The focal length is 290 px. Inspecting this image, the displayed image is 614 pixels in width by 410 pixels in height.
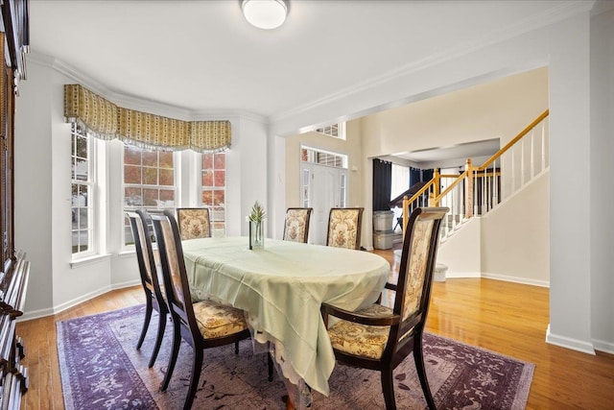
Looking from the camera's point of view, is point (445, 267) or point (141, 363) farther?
point (445, 267)

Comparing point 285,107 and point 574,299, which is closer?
point 574,299

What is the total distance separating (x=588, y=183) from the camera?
2092 mm

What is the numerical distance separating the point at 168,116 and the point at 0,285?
3.79 metres

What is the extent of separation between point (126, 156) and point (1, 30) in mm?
3214

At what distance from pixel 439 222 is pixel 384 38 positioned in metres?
1.87

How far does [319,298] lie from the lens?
4.60ft

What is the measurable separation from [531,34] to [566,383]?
2529mm

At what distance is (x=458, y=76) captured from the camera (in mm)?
2719

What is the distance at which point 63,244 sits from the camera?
10.1 ft

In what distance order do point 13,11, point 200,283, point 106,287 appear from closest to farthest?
point 13,11 < point 200,283 < point 106,287

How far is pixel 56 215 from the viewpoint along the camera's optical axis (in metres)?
2.97

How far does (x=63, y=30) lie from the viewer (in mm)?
2408

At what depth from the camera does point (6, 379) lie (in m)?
1.03

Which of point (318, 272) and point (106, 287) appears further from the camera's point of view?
point (106, 287)

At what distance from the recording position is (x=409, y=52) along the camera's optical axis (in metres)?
2.76

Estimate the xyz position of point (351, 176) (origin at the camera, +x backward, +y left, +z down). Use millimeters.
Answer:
(-7070, -1082, -698)

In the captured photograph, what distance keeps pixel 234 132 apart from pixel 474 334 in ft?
13.1

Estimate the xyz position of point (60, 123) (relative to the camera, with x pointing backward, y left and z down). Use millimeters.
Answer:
(-3047, 2572, -852)

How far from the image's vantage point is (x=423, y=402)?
1.61m

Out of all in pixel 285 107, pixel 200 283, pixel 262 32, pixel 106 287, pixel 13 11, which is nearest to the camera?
pixel 13 11

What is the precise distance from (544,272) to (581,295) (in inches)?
85.2

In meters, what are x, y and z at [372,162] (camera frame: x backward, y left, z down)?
(-7.38, -1.66, -1.07)
